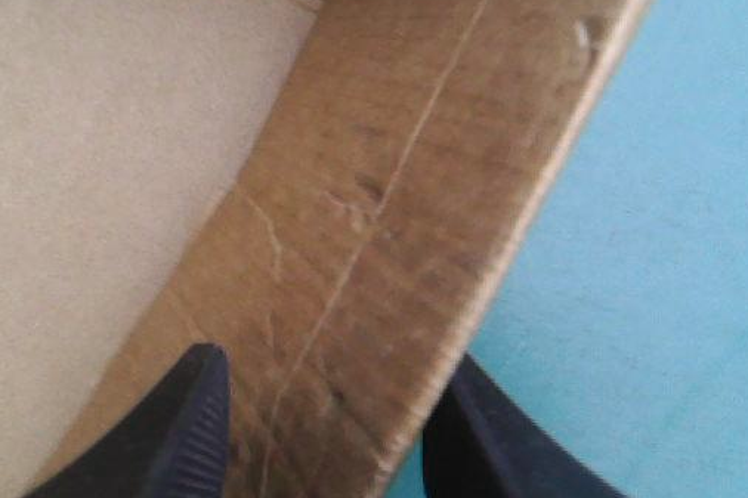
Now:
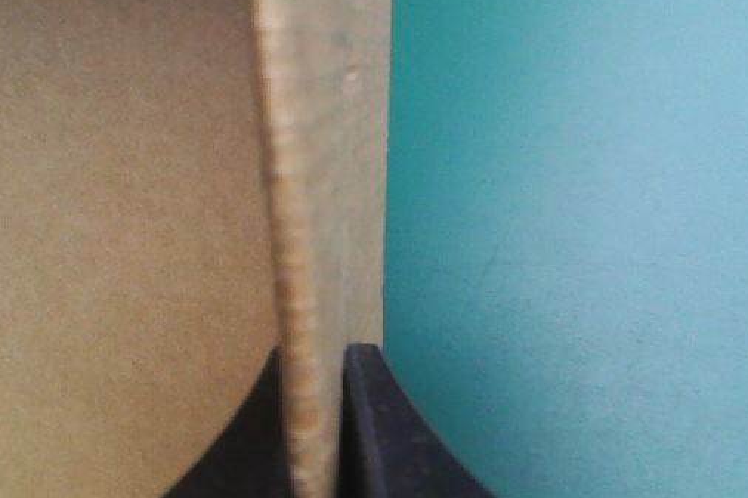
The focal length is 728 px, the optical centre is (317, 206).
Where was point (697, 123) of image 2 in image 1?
out of view
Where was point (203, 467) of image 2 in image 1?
on the gripper
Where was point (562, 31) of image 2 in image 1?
out of view
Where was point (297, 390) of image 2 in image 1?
moved
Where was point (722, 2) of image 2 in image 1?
out of view
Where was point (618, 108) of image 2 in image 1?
out of view
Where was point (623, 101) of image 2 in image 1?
out of view
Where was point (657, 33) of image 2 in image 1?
out of view
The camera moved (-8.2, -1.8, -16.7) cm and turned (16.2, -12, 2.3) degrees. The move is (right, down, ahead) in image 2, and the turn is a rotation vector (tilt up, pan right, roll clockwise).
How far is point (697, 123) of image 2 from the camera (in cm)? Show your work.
In image 1: out of view, so can't triangulate
Depth ≈ 38.5 cm
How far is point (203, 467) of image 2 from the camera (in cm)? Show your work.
In image 1: it moves with the camera, so can't triangulate
Depth ≈ 8.2 cm
